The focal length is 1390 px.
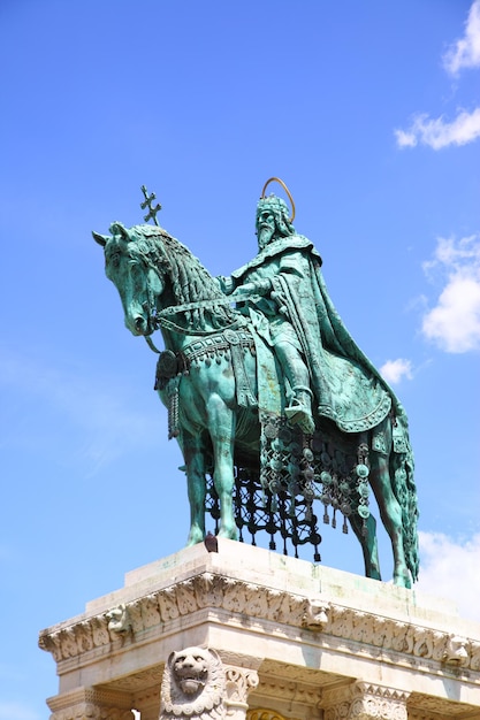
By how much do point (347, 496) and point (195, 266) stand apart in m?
4.45

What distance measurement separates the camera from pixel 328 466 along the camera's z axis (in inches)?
883

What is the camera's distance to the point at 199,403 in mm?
21547

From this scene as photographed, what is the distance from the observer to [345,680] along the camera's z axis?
812 inches

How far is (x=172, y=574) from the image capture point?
796 inches

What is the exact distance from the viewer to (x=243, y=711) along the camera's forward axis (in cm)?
1898

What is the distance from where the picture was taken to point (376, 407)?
76.2 ft

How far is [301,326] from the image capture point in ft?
74.3

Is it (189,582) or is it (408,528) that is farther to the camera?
(408,528)

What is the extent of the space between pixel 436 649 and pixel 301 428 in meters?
4.05

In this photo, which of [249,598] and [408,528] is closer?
[249,598]

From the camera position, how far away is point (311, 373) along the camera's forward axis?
22.3 metres

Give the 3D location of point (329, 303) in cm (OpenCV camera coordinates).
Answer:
(153, -97, 2372)

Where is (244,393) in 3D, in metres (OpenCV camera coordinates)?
(0.07, 0.52, 21.47)

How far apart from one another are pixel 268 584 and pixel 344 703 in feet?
8.05

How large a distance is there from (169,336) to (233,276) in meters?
2.38

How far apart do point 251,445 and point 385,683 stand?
423cm

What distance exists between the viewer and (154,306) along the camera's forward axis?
21.8m

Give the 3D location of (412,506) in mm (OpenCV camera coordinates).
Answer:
(2931, 2491, 23625)

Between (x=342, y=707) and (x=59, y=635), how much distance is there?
14.6 feet
